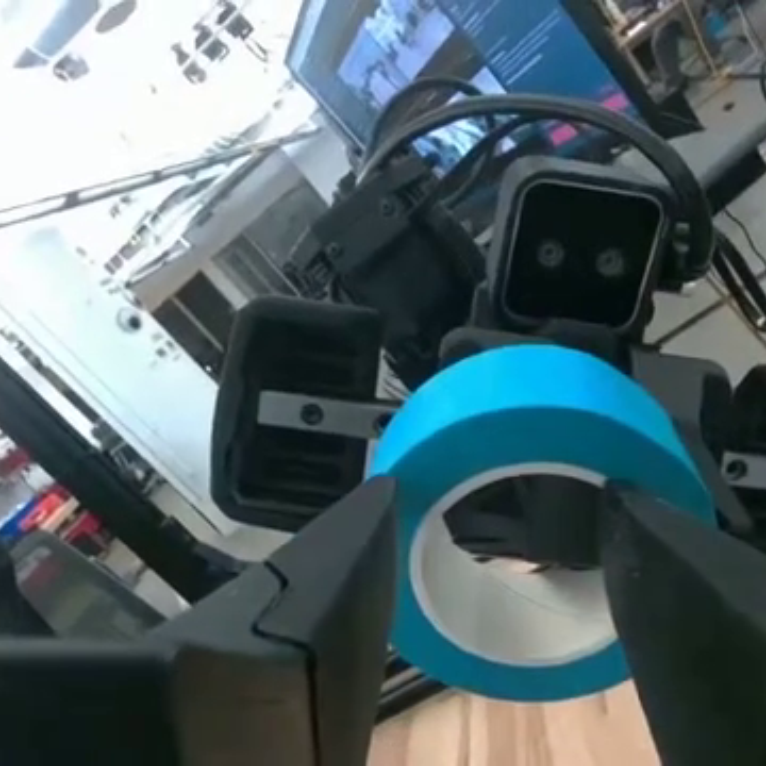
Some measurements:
> For the TCP to reach the tape roll, what translation is needed in the TCP frame, in m? Return JSON. Count right and down and forward as positive.
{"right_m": 0.003, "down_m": -0.017, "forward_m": -0.002}
